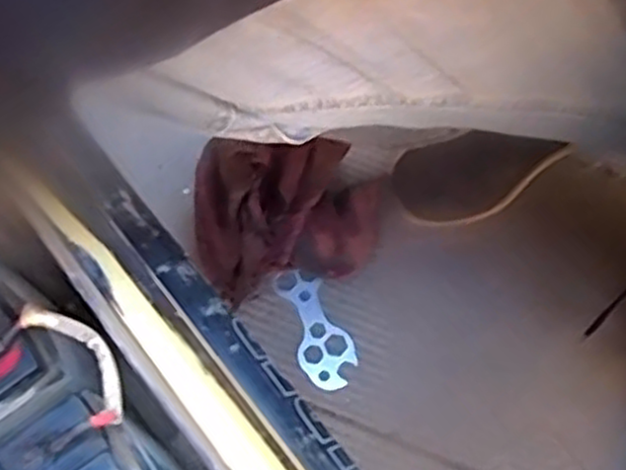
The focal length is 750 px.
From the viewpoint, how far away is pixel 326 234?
608 mm

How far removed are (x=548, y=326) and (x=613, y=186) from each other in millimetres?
156

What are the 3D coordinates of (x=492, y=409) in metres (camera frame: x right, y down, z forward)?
(0.142, 0.137, 0.592)

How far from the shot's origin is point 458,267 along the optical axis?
644 millimetres

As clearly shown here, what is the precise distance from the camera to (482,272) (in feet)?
2.11

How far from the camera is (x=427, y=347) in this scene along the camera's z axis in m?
0.61

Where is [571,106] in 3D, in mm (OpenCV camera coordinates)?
(141, -70, 396)

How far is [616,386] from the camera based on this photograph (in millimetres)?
592

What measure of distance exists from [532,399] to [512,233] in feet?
0.48

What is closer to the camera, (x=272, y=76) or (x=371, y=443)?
(x=272, y=76)

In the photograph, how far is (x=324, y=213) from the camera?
2.000 feet

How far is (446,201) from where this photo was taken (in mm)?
634

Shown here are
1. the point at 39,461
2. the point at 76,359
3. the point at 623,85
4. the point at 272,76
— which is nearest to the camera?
the point at 39,461

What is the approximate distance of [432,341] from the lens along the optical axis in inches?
24.04

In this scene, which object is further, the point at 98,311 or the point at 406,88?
the point at 406,88

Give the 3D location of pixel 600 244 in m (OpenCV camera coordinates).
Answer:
(0.257, 0.008, 0.653)

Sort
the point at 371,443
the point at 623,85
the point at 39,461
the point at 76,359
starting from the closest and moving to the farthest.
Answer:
the point at 39,461
the point at 76,359
the point at 623,85
the point at 371,443

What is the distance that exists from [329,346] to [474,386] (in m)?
0.12

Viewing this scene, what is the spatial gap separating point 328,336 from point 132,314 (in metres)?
0.35

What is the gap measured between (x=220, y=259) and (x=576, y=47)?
12.47 inches

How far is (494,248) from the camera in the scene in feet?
2.15

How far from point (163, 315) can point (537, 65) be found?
0.23 m

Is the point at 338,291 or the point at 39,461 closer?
the point at 39,461
